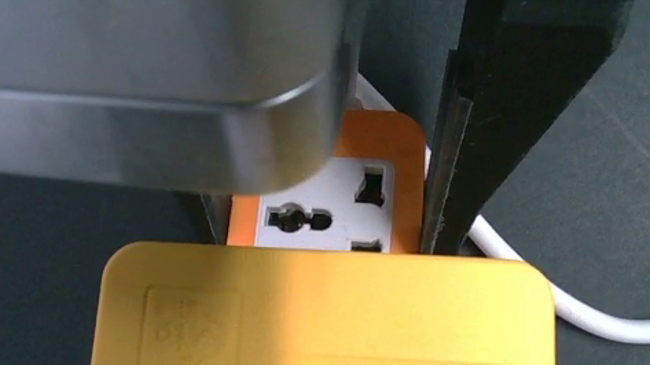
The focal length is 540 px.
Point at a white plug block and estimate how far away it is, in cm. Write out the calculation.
Location: (340, 212)
Endpoints: (259, 202), (393, 205)
Apparent size = √((393 - 259)² + (205 - 202)²) = 134 px
Physical size ≈ 3.5 cm
Distance from the camera = focal length · physical size / apparent size = 540 · 3.5 / 134 = 14.1 cm
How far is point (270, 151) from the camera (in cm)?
4.1
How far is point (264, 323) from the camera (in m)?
0.075
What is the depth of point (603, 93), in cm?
17.2
